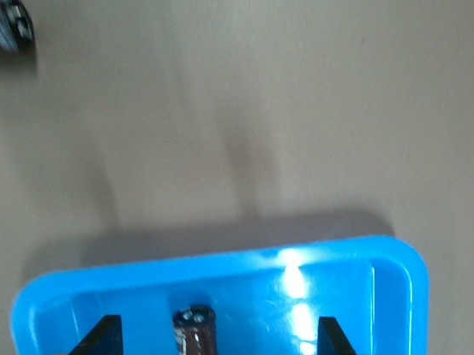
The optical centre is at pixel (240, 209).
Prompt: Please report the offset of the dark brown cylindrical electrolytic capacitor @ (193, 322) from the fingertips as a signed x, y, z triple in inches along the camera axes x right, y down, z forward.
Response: (-0.8, 0.5, 2.1)

